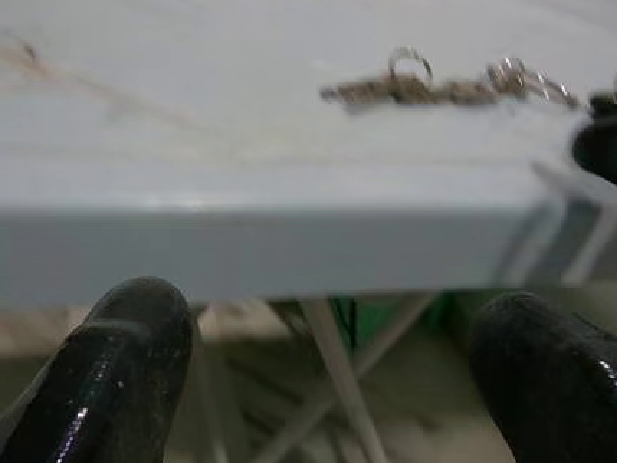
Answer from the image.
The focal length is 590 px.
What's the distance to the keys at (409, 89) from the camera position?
It's about 27.7 cm away.

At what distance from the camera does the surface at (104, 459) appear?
I'd say 5.9 cm.

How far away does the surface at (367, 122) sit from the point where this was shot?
Roughly 25.0 cm.

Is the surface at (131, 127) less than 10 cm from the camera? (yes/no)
No

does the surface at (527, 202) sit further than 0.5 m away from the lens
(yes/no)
No

